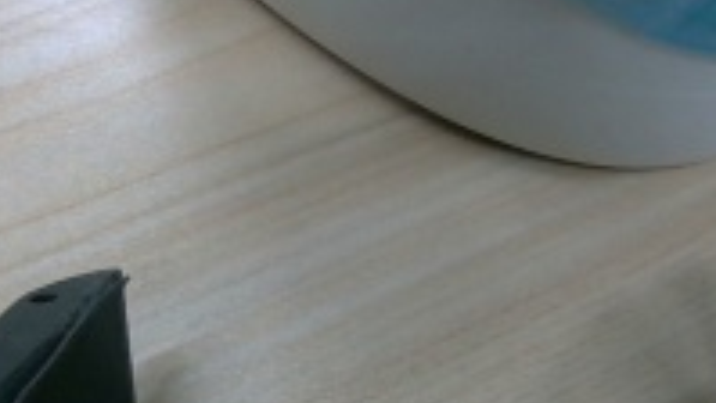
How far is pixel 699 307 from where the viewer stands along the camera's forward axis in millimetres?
123

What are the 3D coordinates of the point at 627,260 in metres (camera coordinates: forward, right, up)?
(0.127, 0.044, -0.010)

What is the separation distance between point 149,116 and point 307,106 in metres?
0.03

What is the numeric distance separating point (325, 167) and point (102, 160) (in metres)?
0.04

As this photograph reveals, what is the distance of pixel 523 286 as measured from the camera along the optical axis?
0.410 feet

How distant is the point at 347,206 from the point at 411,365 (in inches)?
1.17

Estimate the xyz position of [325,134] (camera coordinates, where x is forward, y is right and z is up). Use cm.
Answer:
(14.0, -0.6, 1.2)

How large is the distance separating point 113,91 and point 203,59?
17 millimetres

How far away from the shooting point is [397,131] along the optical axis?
141 millimetres

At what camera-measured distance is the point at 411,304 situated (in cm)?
12.3

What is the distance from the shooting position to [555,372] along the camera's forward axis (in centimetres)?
11.7

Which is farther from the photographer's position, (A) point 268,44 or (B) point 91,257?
(A) point 268,44

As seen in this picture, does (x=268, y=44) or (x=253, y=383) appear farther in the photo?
(x=268, y=44)

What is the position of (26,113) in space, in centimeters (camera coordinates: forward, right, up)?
(14.1, -5.9, 1.6)

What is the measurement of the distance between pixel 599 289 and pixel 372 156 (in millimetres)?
44

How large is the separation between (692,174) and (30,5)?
0.13m

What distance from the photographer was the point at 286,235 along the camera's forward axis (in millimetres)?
129

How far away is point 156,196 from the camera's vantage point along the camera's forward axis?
0.13 metres

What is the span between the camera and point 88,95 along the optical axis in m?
0.14

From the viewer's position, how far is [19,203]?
0.432 feet
